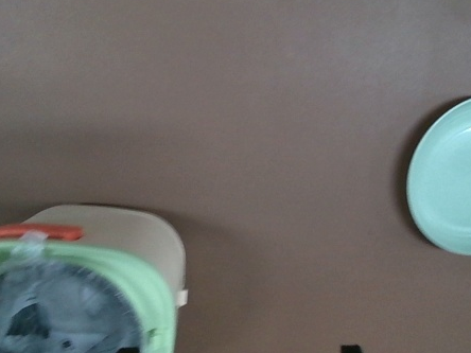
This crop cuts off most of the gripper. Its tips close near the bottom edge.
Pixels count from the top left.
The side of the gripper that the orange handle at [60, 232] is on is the left.
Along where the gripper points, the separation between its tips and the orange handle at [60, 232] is 18 centimeters.
